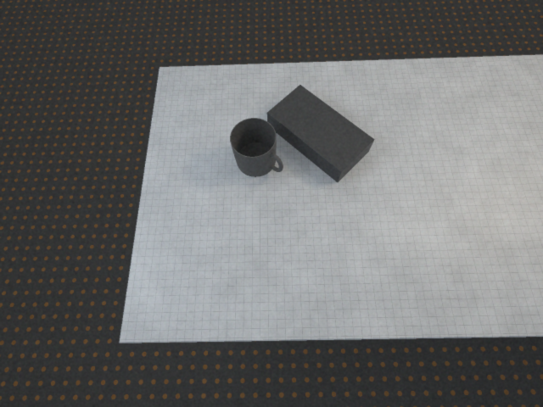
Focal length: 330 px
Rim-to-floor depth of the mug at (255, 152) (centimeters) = 9.3 cm
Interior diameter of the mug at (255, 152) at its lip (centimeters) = 9.5 cm
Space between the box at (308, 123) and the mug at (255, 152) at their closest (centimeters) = 3.7 cm
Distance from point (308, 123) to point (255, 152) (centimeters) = 14.1 cm
